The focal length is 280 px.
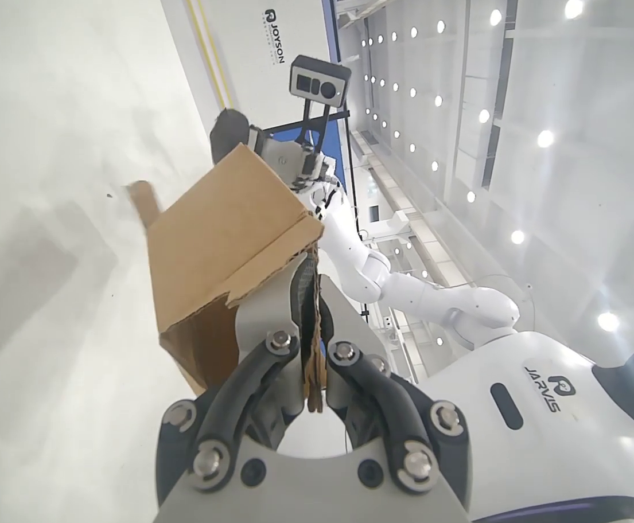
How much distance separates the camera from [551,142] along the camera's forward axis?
3.738 metres

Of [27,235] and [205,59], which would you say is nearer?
[27,235]

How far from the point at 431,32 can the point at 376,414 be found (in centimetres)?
736.8

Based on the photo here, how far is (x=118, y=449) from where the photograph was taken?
0.744 ft

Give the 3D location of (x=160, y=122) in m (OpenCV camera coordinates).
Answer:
(-0.233, -0.208, 0.410)

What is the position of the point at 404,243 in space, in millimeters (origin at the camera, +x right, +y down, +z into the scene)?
(2159, -442, 6808)

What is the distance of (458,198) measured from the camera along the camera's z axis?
589.4 centimetres

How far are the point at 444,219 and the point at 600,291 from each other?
3.259 meters

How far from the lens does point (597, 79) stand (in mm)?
3001

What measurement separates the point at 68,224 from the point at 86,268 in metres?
0.041

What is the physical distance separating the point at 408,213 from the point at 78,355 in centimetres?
728.3

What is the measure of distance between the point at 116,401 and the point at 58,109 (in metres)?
0.270

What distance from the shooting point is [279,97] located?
269.8cm

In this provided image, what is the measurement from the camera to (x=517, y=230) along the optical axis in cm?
457.6

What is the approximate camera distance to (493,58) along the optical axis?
4.308 metres

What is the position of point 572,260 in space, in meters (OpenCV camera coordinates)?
(3.628, -0.024, 3.748)

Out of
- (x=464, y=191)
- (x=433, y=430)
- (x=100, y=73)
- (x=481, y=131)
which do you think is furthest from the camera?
(x=464, y=191)

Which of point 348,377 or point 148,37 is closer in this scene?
point 348,377

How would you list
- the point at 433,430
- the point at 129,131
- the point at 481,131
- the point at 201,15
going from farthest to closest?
the point at 481,131 > the point at 201,15 > the point at 129,131 > the point at 433,430

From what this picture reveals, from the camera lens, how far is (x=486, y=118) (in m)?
4.718

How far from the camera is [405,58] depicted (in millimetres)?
6397

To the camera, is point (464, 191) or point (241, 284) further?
point (464, 191)

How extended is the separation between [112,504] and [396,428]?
29.3 cm
